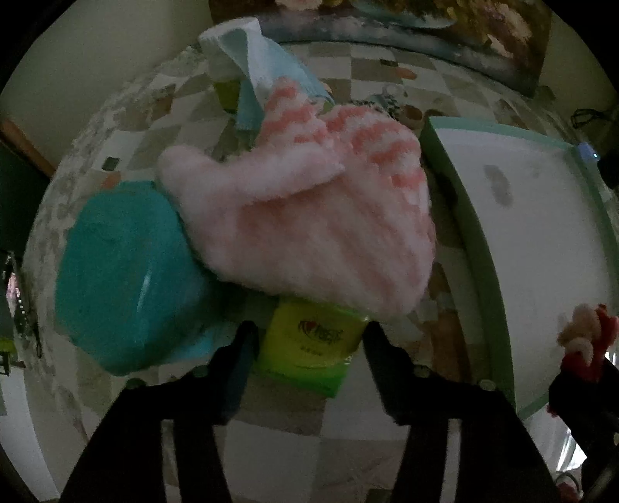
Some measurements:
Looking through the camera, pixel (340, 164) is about 10.1 cm away.
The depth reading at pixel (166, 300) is 8.4 cm.
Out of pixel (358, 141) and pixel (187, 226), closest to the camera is pixel (187, 226).
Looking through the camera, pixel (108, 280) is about 6.7 cm away.
